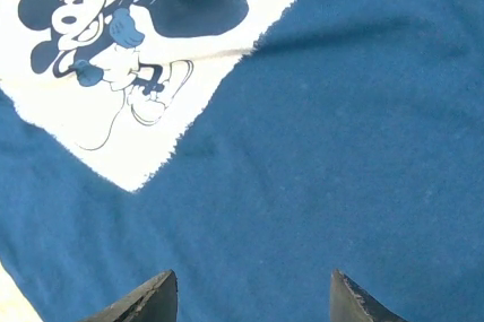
Input: Along the line the hand is pointing, how far ahead of the fingertips does the t-shirt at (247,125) lie?
Output: Roughly 12.5 cm.
Input: Does the hand's line of travel pass the t-shirt at a distance of 2 cm or less?
Output: no
